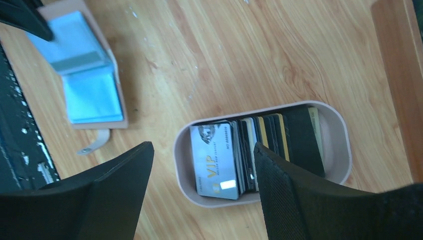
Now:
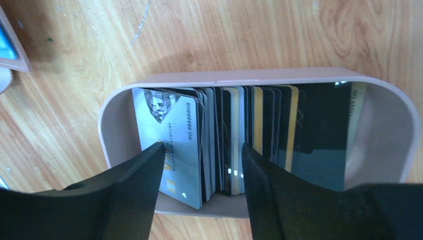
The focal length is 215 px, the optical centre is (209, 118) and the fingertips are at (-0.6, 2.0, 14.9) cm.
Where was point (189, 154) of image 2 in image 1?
[228, 159]
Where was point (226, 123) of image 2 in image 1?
[246, 140]
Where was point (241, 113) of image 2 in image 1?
[253, 132]
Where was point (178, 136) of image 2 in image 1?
[220, 149]
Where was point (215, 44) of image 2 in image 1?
[232, 100]
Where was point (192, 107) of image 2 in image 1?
[228, 129]
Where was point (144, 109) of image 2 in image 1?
[198, 138]
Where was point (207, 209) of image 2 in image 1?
[241, 200]
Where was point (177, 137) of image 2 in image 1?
[219, 150]
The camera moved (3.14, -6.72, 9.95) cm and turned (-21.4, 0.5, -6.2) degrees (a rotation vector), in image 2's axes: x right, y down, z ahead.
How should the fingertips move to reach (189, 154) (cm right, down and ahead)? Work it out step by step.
Same point in image 1: (228, 159)
Lens distortion: small
With the camera's turn undone = (228, 159) rotated by (21.4, -0.5, 6.2) degrees = (226, 80)
Parallax in y = 80 - 154 = -74 px
Pixels from centre = 80 - 118 = -38 px
Depth = (focal length * move down - pixels from centre * move ahead) / parallax = (215 * (-6.72) - (-38) * 9.95) / (-74) = (-1444.8 - (-378.1)) / (-74) = -1066.7 / (-74) = 14.4 cm
Right of the camera = (x - centre x) * depth / focal length = (189 - 209) * 14.4 / 215 = -1.3 cm
Down from the camera = (y - centre y) * depth / focal length = (154 - 118) * 14.4 / 215 = 2.4 cm
From the fingertips = (right, down, depth) - fingertips = (-1.3, 2.4, 14.4) - (-0.6, 2.0, 14.9) = (-0.7, 0.4, -0.5) cm
Between the fingers? yes
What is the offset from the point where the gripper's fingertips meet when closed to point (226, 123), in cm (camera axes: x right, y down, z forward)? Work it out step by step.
Same point in image 1: (246, 140)
Lens distortion: small
With the camera's turn undone = (246, 140) rotated by (21.4, -0.5, 6.2) degrees = (247, 62)
Parallax in y = 62 - 123 = -61 px
Pixels from centre = 62 - 118 = -56 px
Depth = (focal length * move down - pixels from centre * move ahead) / parallax = (215 * (-6.72) - (-56) * 9.95) / (-61) = (-1444.8 - (-557.2)) / (-61) = -887.6 / (-61) = 14.6 cm
Right of the camera = (x - centre x) * depth / focal length = (226 - 209) * 14.6 / 215 = 1.2 cm
Down from the camera = (y - centre y) * depth / focal length = (123 - 118) * 14.6 / 215 = 0.3 cm
From the fingertips = (right, down, depth) - fingertips = (1.2, 0.3, 14.6) - (-0.6, 2.0, 14.9) = (1.8, -1.7, -0.3) cm
Between the fingers? maybe
